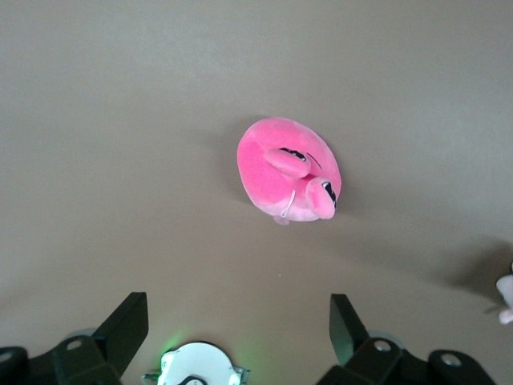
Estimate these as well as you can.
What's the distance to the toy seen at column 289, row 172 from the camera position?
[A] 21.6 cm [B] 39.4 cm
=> [B]
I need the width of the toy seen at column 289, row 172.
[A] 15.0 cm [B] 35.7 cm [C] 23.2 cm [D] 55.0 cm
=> [A]
